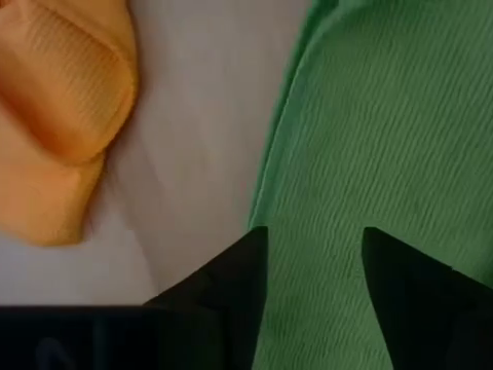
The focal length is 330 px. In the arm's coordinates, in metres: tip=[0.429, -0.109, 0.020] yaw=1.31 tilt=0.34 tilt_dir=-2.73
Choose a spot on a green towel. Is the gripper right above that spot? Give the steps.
Green towel: pixel (423, 130)
Going straight down, the gripper lands at: (328, 235)
Offset right in the image: about 0.033 m
Offset up in the image: about 0.039 m
Image right, in the arm's axes = (cos(yaw), sin(yaw)) = (cos(1.31), sin(1.31)) = (0.258, 0.966)
Image up, in the arm's axes = (-sin(yaw), cos(yaw)) = (-0.966, 0.258)
Move = offset right * image right + offset up * image up = 0.033 * (0.258, 0.966) + 0.039 * (-0.966, 0.258) = (-0.029, 0.042) m
Target = tip + move = (0.429, -0.109) + (-0.029, 0.042) = (0.400, -0.067) m
Distance to move = sqrt((-0.029)^2 + 0.042^2) = 0.051 m
Lined up (within 0.02 m)? 0.051 >= 0.02, so no
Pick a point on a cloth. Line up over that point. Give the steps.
Cloth: pixel (48, 66)
Going straight down, the gripper lands at: (328, 235)
Offset right in the image: about -0.102 m
Offset up in the image: about 0.064 m
Image right, in the arm's axes = (cos(yaw), sin(yaw)) = (cos(1.31), sin(1.31)) = (0.258, 0.966)
Image up, in the arm's axes = (-sin(yaw), cos(yaw)) = (-0.966, 0.258)
Move = offset right * image right + offset up * image up = -0.102 * (0.258, 0.966) + 0.064 * (-0.966, 0.258) = (-0.088, -0.082) m
Target = tip + move = (0.429, -0.109) + (-0.088, -0.082) = (0.341, -0.191) m
Distance to move = sqrt((-0.088)^2 + (-0.082)^2) = 0.120 m
Lined up before moving (within 0.02 m)? 0.120 >= 0.02, so no
